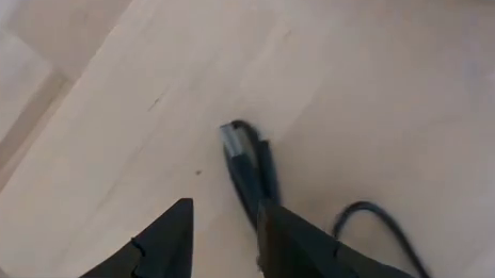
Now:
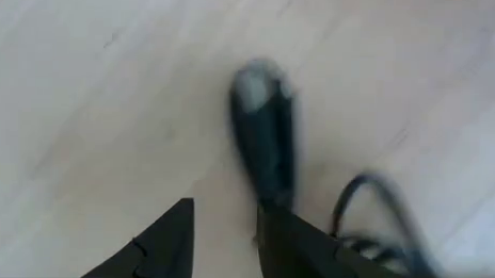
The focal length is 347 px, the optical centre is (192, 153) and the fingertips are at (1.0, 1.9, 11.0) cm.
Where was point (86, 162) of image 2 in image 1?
[138, 194]
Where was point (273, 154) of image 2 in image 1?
[259, 186]
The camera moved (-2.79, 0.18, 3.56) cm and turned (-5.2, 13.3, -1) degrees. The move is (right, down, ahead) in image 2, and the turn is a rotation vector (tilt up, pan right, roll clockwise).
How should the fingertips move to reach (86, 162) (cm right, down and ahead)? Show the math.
Match in image 1: (138, 194)
Lens distortion: small
Without the rotation = (138, 194) rotated by (5.2, -13.3, 1) degrees = (51, 162)
Parallax in x = 51 − 86 = -35 px
Pixels from centre = 51 − 192 = -141 px
Depth = (focal length × move right − pixels from centre × move ahead) ÷ parallax = (347 × (-2.79) − (-141) × 3.56) ÷ (-35) = (-968.13 − (-501.96)) ÷ (-35) = -466.17 ÷ (-35) = 13.3 cm
Right of the camera = (x − centre x) × depth ÷ focal length = (86 − 192) × 13.3 ÷ 347 = -4.1 cm
Down from the camera = (y − centre y) × depth ÷ focal length = (162 − 153) × 13.3 ÷ 347 = 0.3 cm
Offset = (right, down, depth) − fingertips = (-4.1, 0.3, 13.3) − (1.0, 1.9, 11.0) = (-5.1, -1.6, 2.3) cm
Would closing now pinch that exact spot? no
